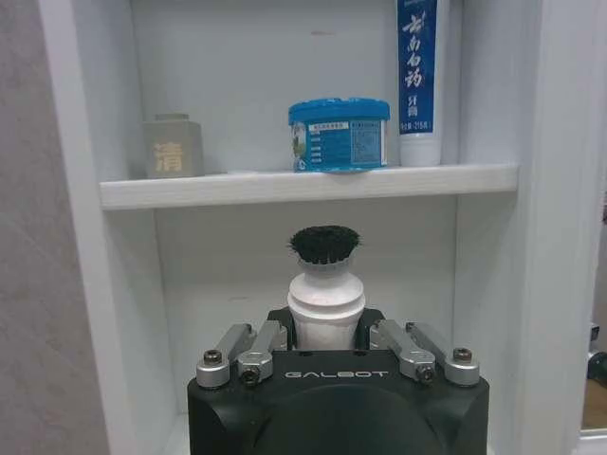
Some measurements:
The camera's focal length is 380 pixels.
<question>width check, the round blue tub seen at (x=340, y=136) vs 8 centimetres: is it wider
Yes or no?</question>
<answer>No.</answer>
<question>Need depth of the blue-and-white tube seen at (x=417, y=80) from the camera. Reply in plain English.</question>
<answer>Roughly 28.2 centimetres.</answer>
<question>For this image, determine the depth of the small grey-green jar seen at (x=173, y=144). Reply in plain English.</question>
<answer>It's about 26.1 centimetres away.</answer>
